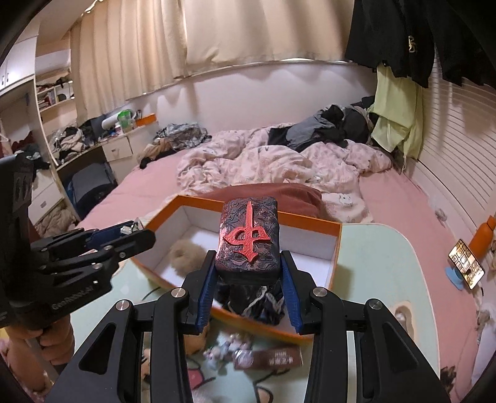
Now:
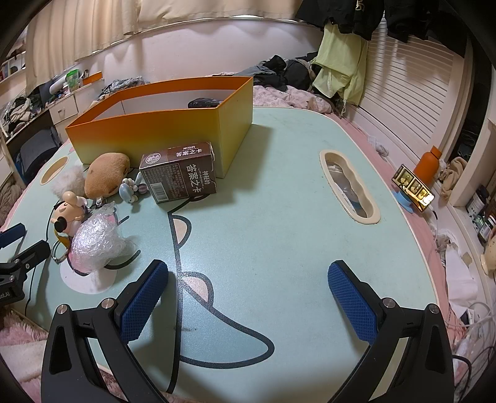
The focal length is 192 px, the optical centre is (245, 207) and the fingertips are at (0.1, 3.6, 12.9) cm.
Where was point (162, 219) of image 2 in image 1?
[248, 387]
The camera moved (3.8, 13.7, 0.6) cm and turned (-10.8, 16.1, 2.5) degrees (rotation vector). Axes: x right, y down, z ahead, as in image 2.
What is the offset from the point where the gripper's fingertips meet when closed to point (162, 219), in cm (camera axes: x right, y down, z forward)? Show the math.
Match in image 1: (248, 387)
Lens distortion: too large to triangulate
Depth ≈ 14.2 cm
Right of the camera ≈ -6.6 cm
Down from the camera ≈ 0.9 cm
From the fingertips = (right, down, depth) - fingertips = (-6.6, 0.9, 14.2) - (0.1, 3.6, 12.9) = (-6.7, -2.7, 1.3) cm
Between the fingers? no
